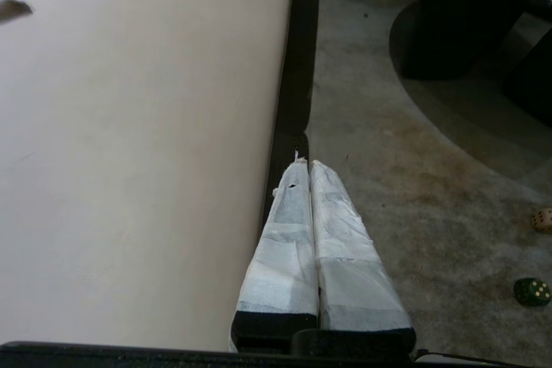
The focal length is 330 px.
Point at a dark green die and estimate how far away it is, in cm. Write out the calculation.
Pixel: (532, 289)
Edges: (532, 277), (532, 305)
Size in the image = 305 − 277 = 28 px
Physical size ≈ 6.1 cm
Depth = focal length × physical size ÷ size in the image = 330 × 6.1 ÷ 28 = 71.9 cm
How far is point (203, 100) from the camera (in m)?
0.382
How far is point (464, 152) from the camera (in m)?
0.985
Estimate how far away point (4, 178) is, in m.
0.302
